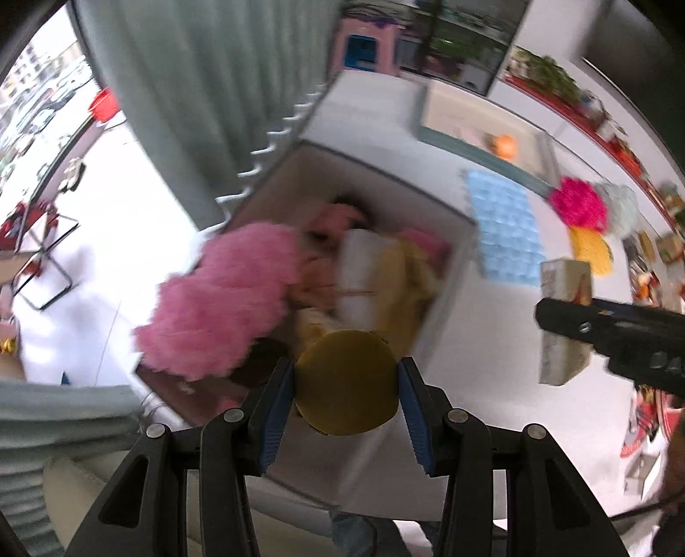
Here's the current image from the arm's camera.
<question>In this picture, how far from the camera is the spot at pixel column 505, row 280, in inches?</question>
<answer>12.6</answer>
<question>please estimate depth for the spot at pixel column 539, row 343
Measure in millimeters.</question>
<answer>294</answer>
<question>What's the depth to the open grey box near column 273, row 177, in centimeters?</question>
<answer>25.1</answer>
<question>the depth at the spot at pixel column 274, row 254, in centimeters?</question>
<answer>20.9</answer>
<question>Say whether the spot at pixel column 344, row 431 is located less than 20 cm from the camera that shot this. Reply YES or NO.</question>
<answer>YES</answer>
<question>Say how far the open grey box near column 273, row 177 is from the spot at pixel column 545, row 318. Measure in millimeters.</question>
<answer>255</answer>
